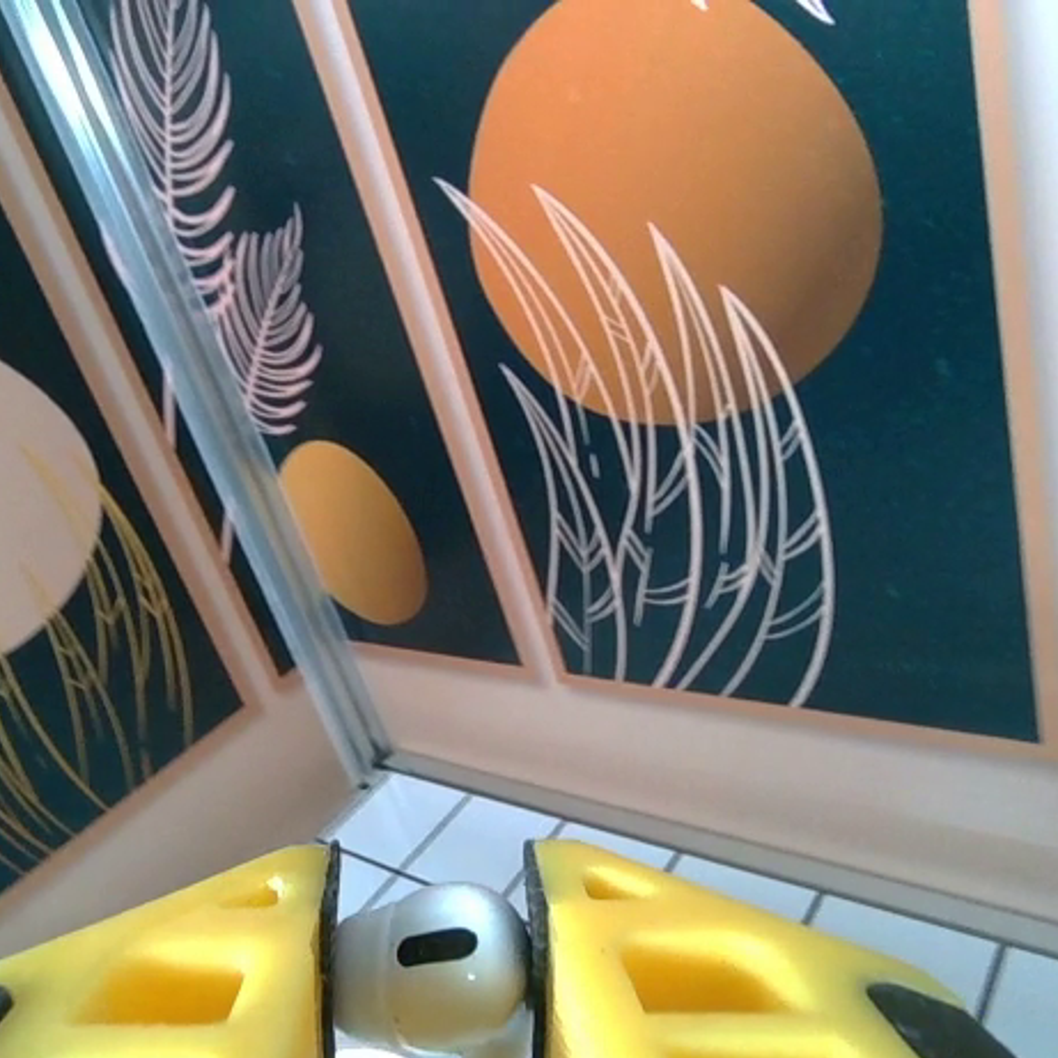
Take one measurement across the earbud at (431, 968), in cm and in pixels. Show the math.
True size ≈ 1.5 cm
Opposite edges: (431, 887), (431, 1049)
Size in pixels = 1049 − 887 = 162 px
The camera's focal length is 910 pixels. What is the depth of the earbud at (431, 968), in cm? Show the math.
Distance = focal length × true size ÷ size in pixels = 910 × 1.5 ÷ 162 = 8.4 cm
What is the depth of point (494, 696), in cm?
76.6
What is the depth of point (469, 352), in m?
0.596
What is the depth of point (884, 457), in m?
0.452
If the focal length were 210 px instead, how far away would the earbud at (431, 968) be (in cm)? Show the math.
Distance = focal length × true size ÷ size in pixels = 210 × 1.5 ÷ 162 = 1.9 cm
